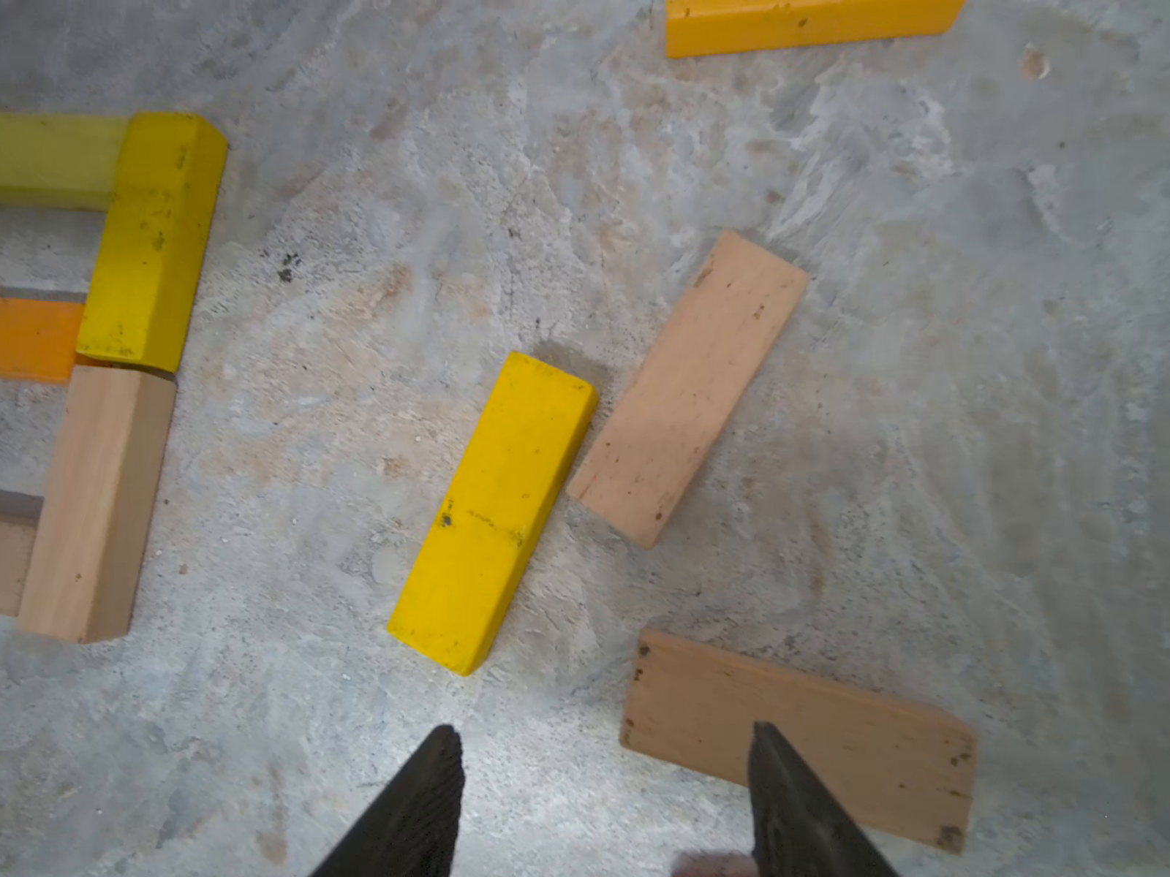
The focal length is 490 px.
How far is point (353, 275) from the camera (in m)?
0.186
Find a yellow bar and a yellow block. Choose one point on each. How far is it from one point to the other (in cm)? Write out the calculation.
Yellow bar: pixel (12, 156), depth ≈ 19.7 cm
Yellow block: pixel (533, 424), depth ≈ 15.2 cm
Difference in the image plane ≈ 23.8 cm
Depth difference = 19.7 - 15.2 = 4.5 cm
Straight-line distance = √(difference in the image plane² + depth difference²) = √(23.8² + 4.5²) = 24.2 cm
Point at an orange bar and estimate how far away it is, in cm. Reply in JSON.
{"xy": [26, 327], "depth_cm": 18.7}
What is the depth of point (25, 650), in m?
0.188
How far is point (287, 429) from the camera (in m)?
0.182
